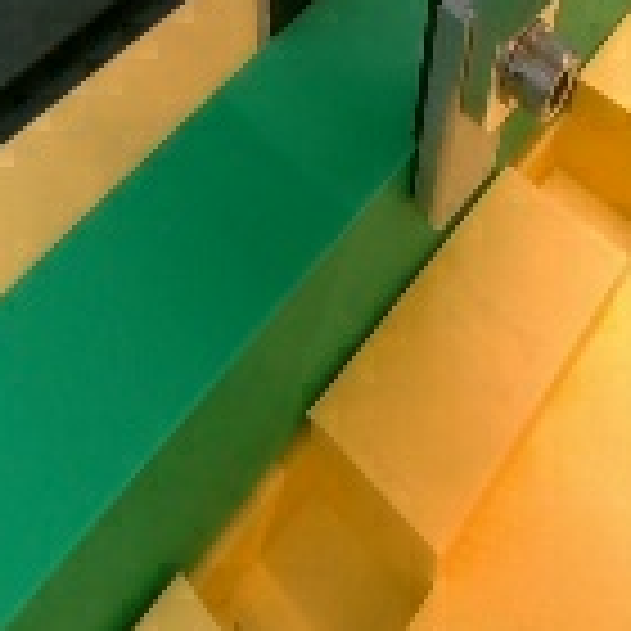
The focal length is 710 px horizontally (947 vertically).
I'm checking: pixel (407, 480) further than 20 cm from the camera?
No
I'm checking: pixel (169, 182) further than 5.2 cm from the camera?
Yes
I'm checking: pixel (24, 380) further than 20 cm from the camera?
No
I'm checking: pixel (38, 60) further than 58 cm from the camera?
No
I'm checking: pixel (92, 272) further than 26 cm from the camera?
No
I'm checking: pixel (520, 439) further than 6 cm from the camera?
Yes
